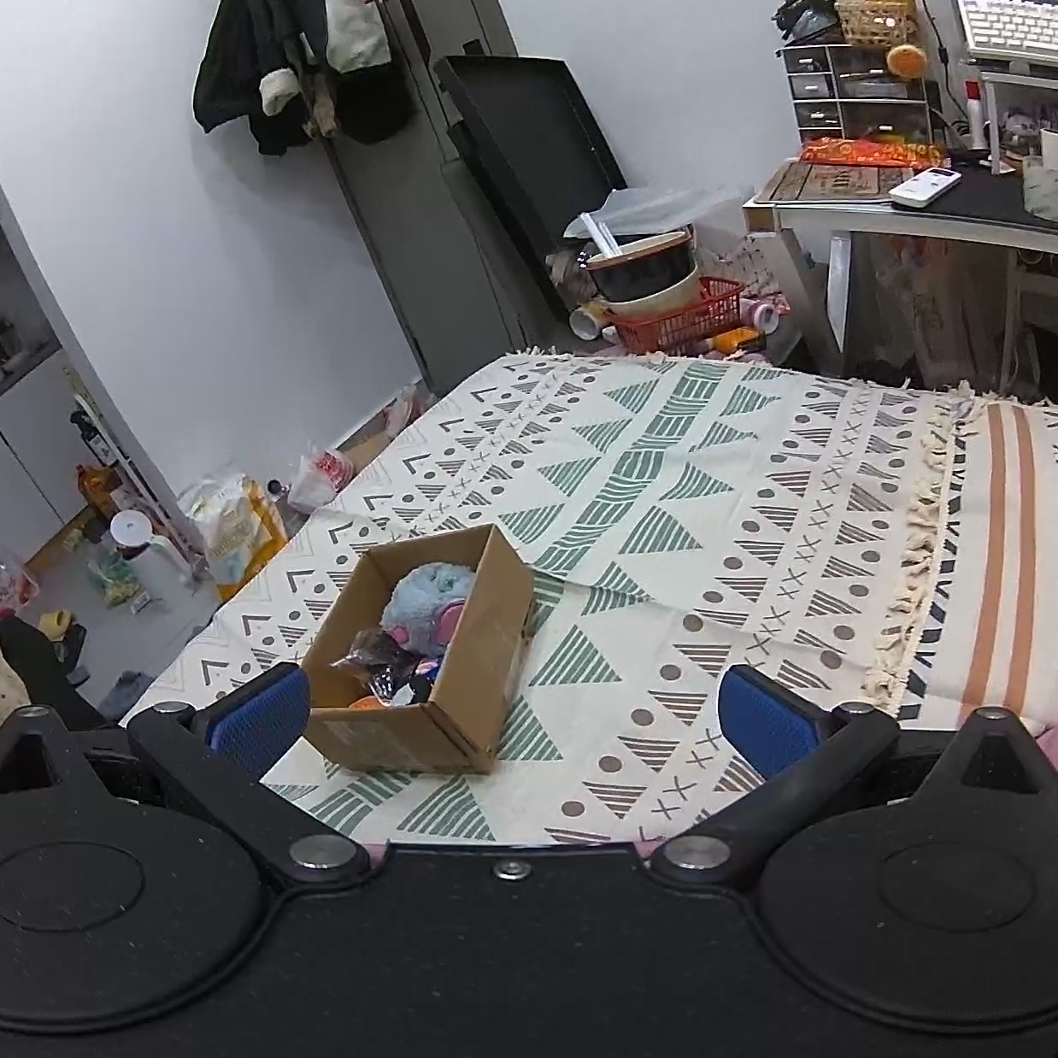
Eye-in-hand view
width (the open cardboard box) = 18.5 centimeters
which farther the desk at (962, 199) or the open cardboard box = the desk
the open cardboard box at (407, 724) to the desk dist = 76.3 centimeters
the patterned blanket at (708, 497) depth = 61.5 centimeters
